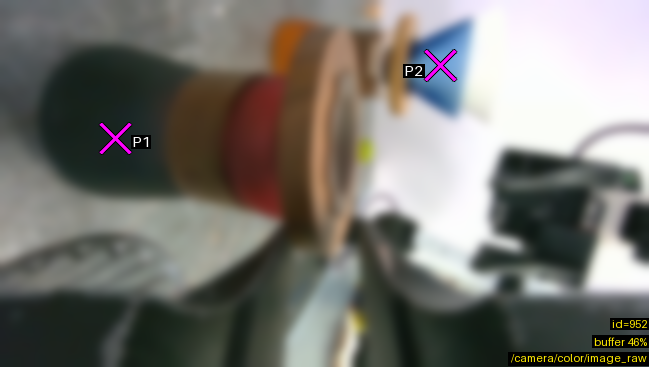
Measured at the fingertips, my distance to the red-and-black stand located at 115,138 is 11.0 centimeters.
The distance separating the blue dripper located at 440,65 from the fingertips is 22.3 centimeters.
